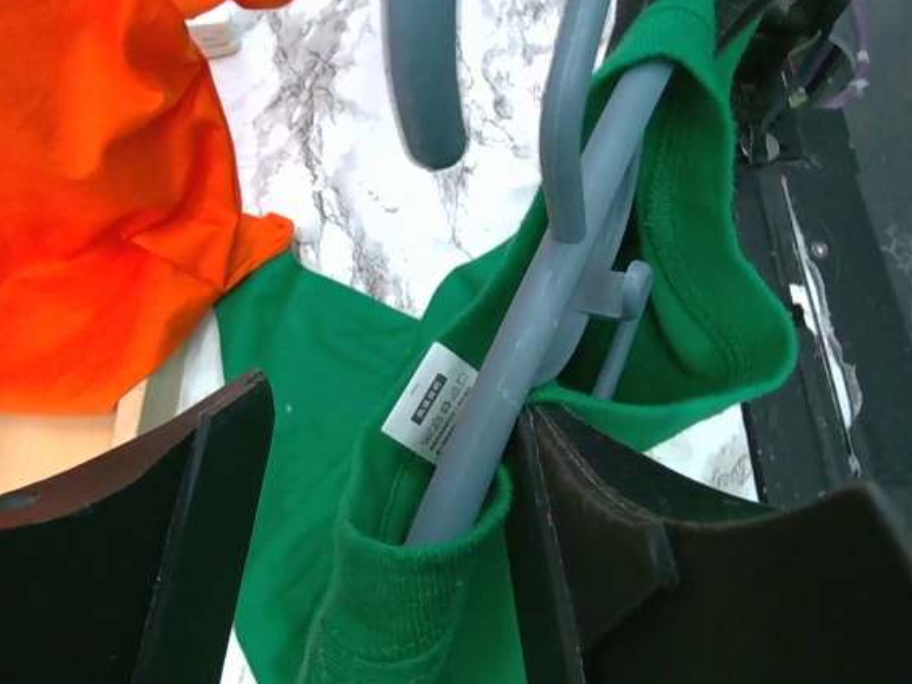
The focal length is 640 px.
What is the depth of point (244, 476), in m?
0.123
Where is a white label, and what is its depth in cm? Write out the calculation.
Position in the image: (421, 424)
Edge pixels: (407, 446), (460, 359)
Apparent span = √((460 - 407)² + (446 - 359)²) = 102 px
Physical span ≈ 2.9 cm
Depth = focal length × physical span / apparent span = 640 × 2.9 / 102 = 18.2 cm
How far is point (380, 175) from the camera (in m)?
0.523
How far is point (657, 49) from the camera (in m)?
0.135
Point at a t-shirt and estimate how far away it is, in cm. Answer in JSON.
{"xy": [68, 227], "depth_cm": 42.2}
